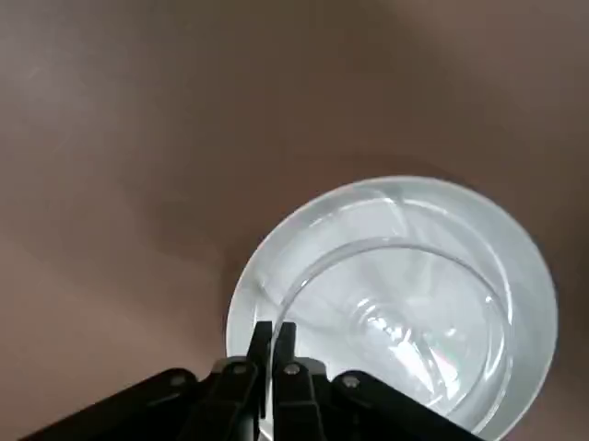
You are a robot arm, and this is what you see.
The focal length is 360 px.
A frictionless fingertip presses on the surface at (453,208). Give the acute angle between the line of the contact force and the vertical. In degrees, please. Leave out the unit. 16
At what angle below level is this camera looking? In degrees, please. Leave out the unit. 81
